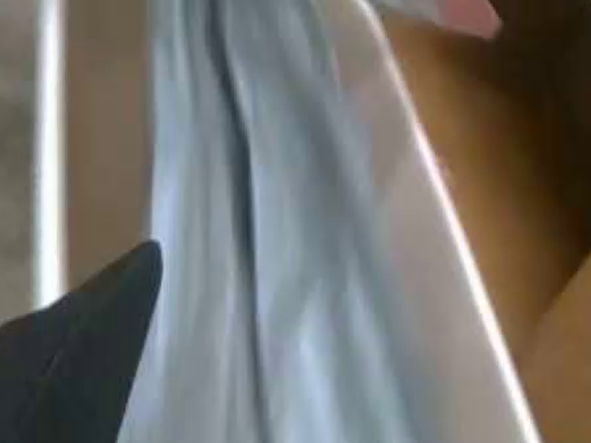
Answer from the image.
- Which one's further back, the spot at pixel (563, 437) or the spot at pixel (583, 356)?
= spot at pixel (563, 437)
- Checking: how far is the spot at pixel (520, 181) from my camera right now (millimeters)?
= 661
- the camera and the spot at pixel (9, 57) more than 400 mm apart?
= yes
- How far from the camera would you say the spot at pixel (87, 4) is (millimeters)?
= 259
